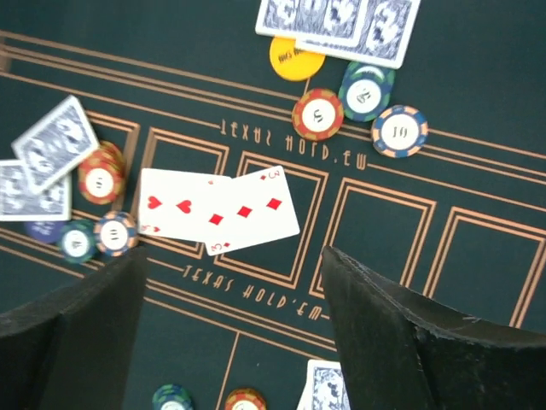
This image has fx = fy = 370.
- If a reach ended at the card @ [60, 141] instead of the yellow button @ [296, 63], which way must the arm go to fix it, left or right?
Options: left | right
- right
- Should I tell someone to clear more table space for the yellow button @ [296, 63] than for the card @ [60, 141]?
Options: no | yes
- no
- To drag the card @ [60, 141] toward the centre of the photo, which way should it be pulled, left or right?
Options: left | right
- right
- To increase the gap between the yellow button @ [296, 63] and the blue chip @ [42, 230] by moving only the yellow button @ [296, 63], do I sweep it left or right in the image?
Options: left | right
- right
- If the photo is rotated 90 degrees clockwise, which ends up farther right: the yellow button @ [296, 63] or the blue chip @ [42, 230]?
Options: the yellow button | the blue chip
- the yellow button
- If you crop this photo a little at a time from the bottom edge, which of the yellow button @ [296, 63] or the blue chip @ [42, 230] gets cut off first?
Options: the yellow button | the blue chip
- the blue chip
